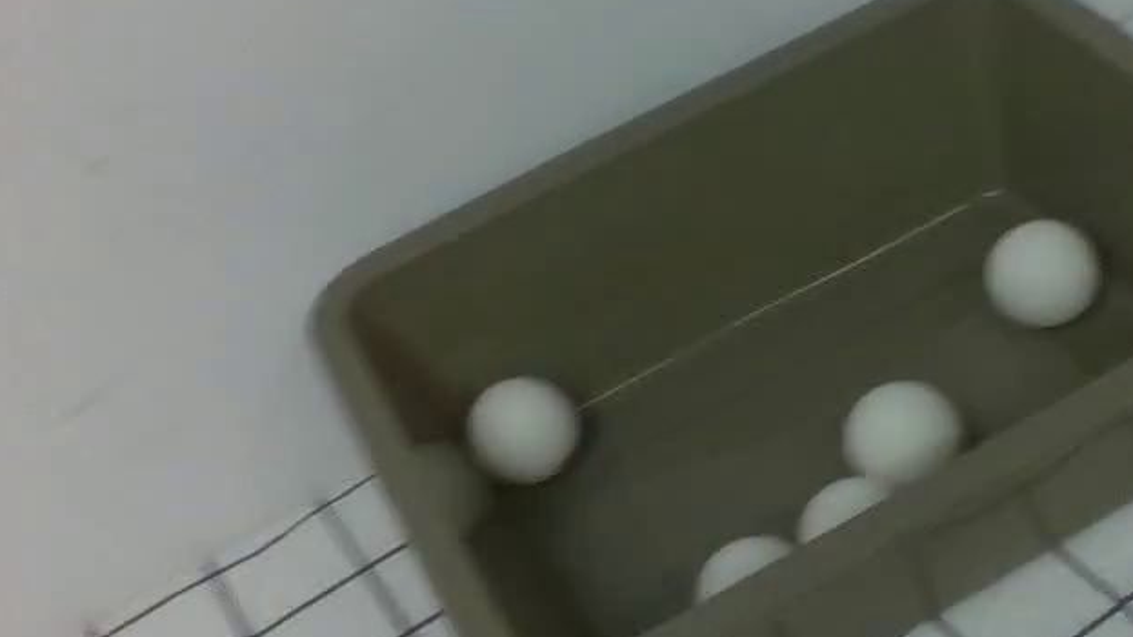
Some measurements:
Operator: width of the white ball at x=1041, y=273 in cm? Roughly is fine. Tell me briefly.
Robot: 4 cm wide.
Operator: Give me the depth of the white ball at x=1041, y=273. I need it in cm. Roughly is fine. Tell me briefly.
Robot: Around 57 cm.
